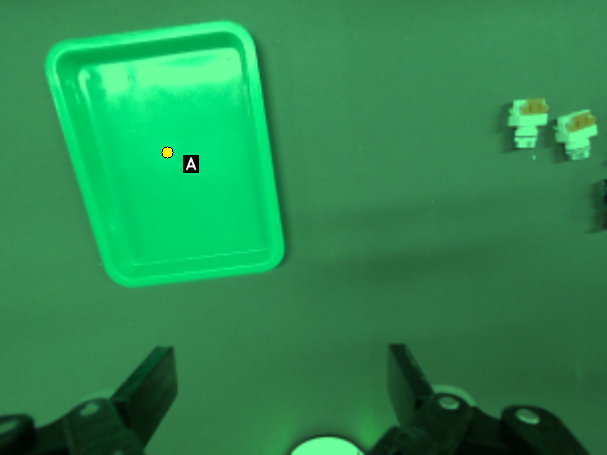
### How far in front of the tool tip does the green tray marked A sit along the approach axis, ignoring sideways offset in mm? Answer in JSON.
{"result_mm": 357}

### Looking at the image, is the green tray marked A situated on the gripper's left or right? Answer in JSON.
{"result": "left"}

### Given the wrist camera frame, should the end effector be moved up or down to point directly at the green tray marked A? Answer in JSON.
{"result": "up"}

